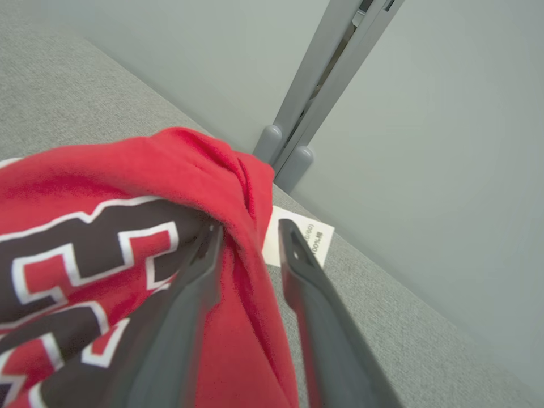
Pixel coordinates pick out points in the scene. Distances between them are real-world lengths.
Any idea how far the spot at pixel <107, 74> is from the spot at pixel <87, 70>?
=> 0.019 m.
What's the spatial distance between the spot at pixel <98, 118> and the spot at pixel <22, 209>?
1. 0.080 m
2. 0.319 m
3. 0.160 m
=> 3
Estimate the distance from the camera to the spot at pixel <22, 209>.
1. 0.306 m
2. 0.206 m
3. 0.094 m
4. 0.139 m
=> 3
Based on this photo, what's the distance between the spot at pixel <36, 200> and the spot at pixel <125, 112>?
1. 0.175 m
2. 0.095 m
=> 1
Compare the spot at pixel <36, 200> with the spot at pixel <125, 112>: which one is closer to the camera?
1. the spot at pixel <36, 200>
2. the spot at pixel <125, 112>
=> 1
